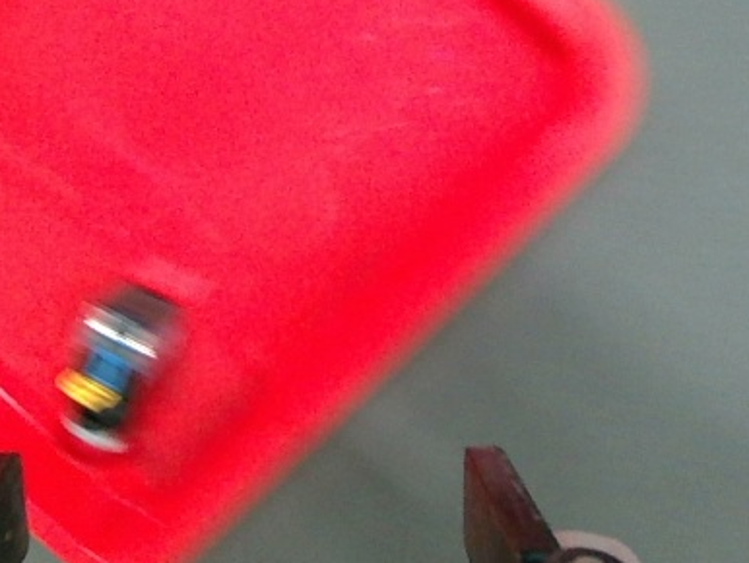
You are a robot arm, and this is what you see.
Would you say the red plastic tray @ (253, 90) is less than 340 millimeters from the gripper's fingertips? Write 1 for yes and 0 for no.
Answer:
1
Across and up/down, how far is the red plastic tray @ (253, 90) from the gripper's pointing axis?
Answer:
7 millimeters to the left, 100 millimeters up
